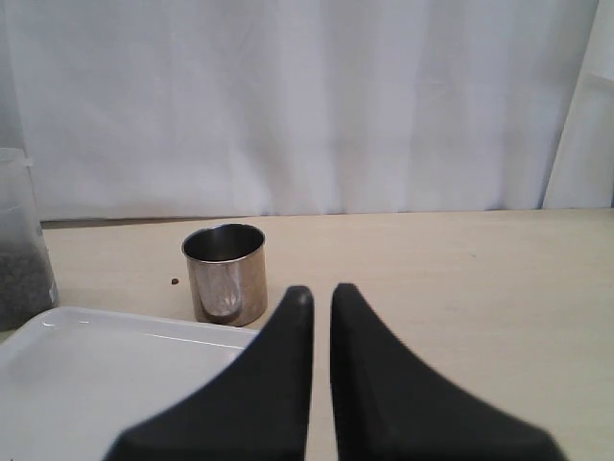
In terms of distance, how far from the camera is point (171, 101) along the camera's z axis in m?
0.660

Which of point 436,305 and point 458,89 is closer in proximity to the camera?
point 436,305

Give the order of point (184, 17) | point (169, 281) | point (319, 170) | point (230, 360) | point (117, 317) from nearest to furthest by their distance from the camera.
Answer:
point (230, 360) < point (117, 317) < point (169, 281) < point (184, 17) < point (319, 170)

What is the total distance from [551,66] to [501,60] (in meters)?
0.069

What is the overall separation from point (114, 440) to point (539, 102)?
2.091 ft

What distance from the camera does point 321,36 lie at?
24.34 inches

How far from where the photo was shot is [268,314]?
0.496 metres

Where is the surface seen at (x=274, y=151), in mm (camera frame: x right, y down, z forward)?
(-45, -88, 689)

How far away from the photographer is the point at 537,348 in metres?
0.435

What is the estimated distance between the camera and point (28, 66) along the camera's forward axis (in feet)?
2.097

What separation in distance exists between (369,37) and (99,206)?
46.9 cm

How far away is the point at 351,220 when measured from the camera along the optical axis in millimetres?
712

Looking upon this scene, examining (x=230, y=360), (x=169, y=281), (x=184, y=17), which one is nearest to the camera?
(x=230, y=360)

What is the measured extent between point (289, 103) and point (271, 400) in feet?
2.029

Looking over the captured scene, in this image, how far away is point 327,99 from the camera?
65.4 cm

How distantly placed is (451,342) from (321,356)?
12.3 centimetres

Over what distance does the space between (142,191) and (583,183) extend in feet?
2.154

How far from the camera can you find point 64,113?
66.7 centimetres

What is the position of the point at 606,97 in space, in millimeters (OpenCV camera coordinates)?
(407, -154, 645)

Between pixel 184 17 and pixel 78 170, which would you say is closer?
pixel 184 17

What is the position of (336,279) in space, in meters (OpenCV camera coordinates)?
(0.036, 0.079, 0.557)

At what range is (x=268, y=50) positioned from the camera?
0.629 metres

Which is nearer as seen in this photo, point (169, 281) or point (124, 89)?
point (169, 281)
